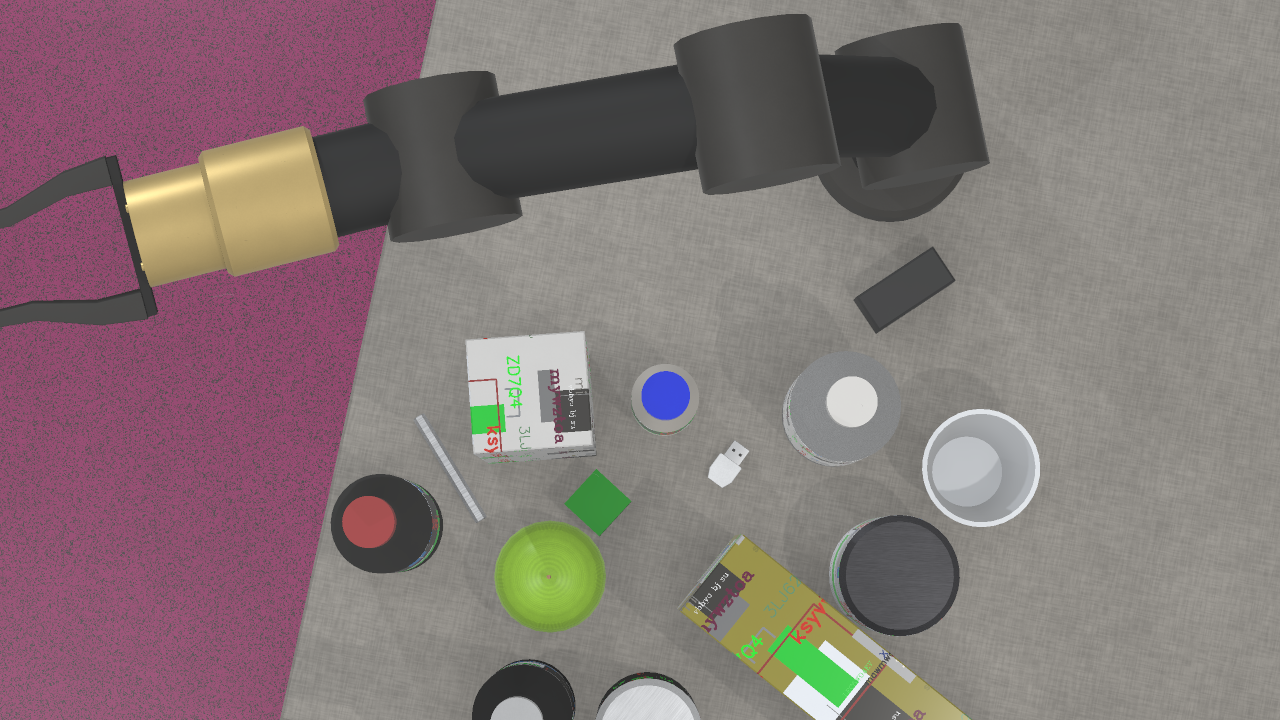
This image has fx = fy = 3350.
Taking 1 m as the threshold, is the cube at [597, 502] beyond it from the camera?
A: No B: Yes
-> B
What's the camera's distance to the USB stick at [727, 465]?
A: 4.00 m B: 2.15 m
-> B
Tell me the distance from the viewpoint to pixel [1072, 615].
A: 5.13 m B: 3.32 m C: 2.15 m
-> C
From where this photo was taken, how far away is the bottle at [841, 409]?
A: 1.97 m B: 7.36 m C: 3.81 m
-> A
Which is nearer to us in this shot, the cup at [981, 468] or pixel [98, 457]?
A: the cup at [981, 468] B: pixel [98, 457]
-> A
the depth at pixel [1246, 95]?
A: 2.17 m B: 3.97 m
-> A
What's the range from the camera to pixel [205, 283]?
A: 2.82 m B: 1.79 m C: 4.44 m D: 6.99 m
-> A
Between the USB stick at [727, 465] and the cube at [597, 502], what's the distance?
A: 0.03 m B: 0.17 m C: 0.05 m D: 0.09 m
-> D
